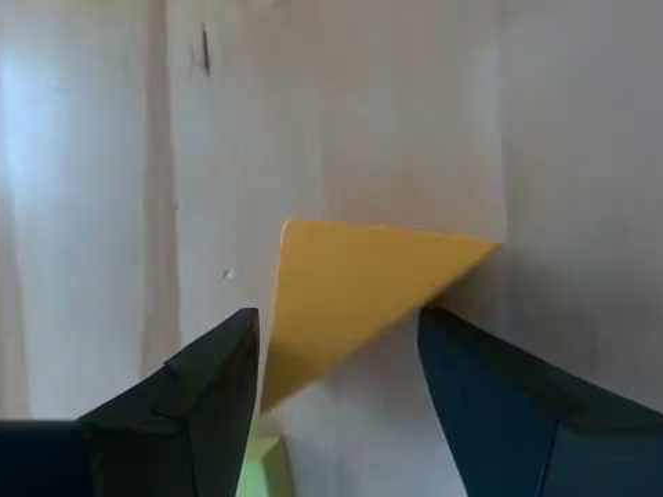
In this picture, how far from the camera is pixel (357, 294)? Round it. 9 cm
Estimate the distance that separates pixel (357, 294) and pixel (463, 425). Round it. 3 cm
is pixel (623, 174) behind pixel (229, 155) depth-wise No
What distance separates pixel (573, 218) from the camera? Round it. 10 cm
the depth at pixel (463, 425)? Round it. 9 cm
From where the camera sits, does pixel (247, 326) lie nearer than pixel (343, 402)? Yes
